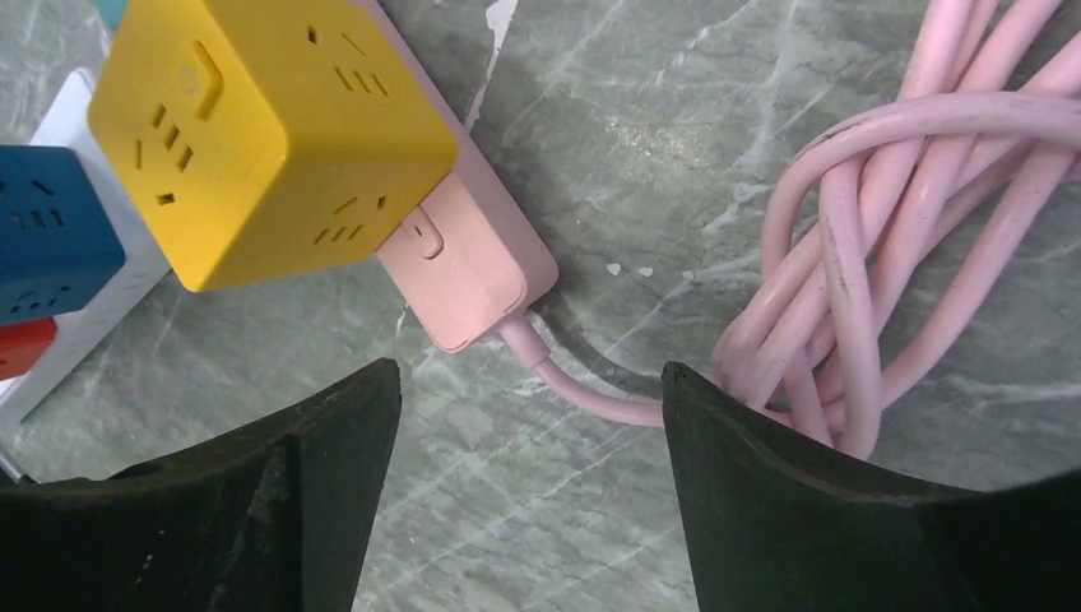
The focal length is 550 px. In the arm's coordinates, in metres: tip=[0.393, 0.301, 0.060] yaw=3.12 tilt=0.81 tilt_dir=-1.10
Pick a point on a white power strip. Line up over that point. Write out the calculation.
White power strip: at (84, 325)
Where the gripper would land: (594, 336)
Error right in the image ≈ -0.274 m
Error up in the image ≈ -0.017 m
Image right, in the arm's axes = (cos(yaw), sin(yaw)) = (cos(3.12), sin(3.12)) = (-1.000, 0.022)
Image up, in the arm's axes = (-sin(yaw), cos(yaw)) = (-0.022, -1.000)
Move = error right · image right + error up · image up = -0.274 · (-1.000, 0.022) + (-0.017) · (-0.022, -1.000) = (0.274, 0.011) m
Goal = tip + move = (0.393, 0.301) + (0.274, 0.011) = (0.667, 0.312) m
Distance to move = √(0.274² + 0.011²) = 0.274 m
Lined up before the move (within 0.02 m)? 0.274 ≥ 0.02, so no
